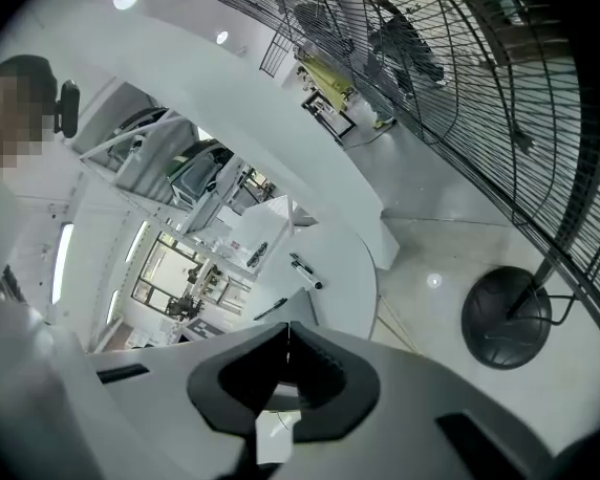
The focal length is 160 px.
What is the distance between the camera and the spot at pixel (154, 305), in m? 3.548 m.
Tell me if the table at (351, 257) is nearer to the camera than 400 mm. Yes.
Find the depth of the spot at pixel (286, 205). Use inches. 40.4 in.
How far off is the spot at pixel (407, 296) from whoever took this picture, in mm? 736 mm.
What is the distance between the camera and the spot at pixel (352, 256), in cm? 31.2 cm.
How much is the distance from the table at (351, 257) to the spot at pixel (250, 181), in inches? 145.0 in.
